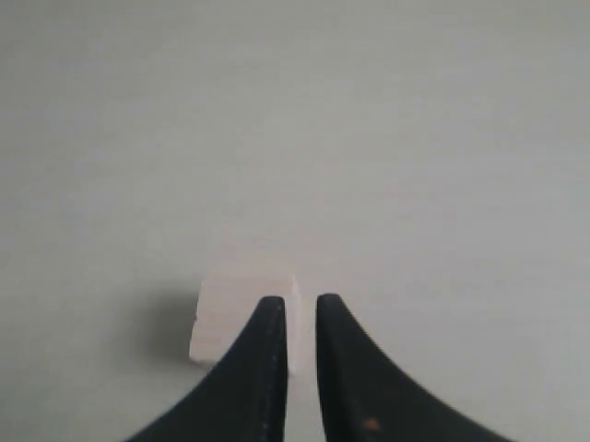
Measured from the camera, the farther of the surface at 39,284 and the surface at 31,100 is the surface at 31,100.
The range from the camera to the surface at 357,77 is 358 millimeters.
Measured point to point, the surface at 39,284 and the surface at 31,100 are 160 millimeters apart.
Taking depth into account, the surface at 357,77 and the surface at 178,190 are 163 millimeters apart.
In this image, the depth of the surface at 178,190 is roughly 324 millimeters.
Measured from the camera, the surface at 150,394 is 268 millimeters away.
